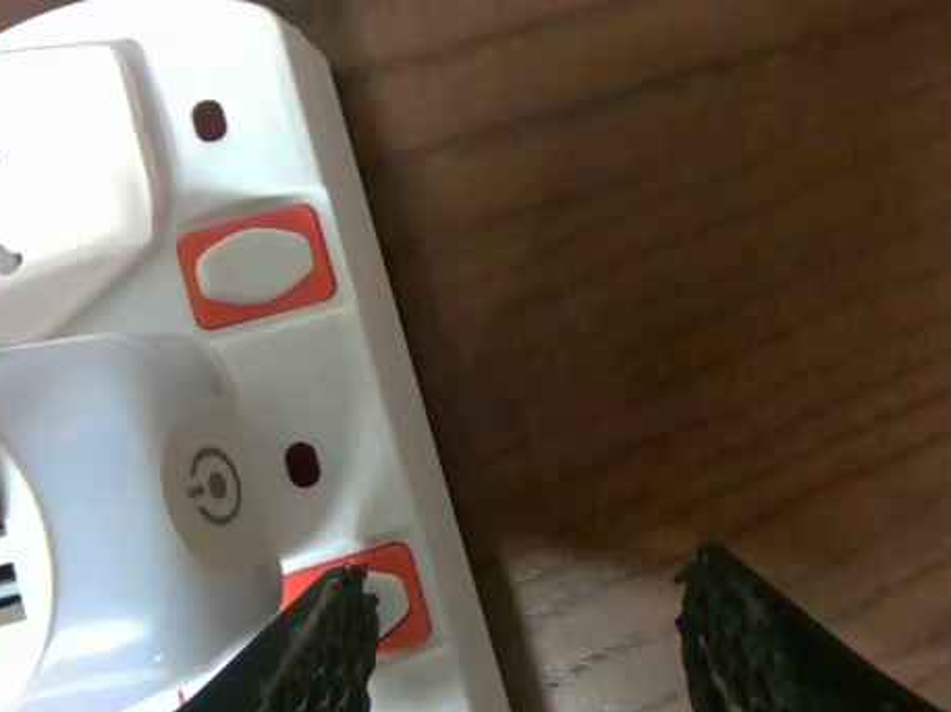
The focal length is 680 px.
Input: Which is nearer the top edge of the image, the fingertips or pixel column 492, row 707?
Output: the fingertips
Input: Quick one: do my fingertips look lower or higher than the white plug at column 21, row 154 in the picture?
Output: lower
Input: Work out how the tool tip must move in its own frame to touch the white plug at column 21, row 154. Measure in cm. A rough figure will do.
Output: left by 8 cm; up by 6 cm; forward by 4 cm
